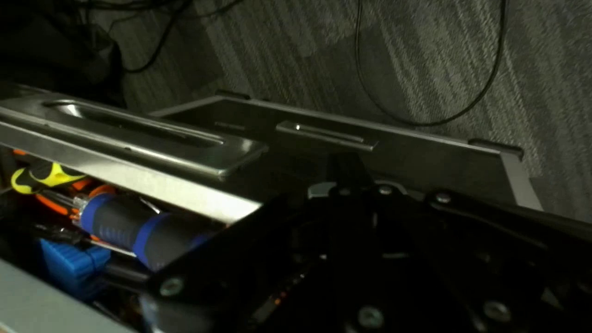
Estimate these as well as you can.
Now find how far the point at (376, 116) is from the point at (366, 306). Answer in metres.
0.950 m

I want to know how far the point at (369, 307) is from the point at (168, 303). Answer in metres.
0.044 m

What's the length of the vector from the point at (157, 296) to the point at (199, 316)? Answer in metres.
0.011 m

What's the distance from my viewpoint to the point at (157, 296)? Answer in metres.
0.077 m

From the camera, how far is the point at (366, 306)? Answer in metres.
0.071 m

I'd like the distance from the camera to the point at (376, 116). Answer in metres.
0.980 m

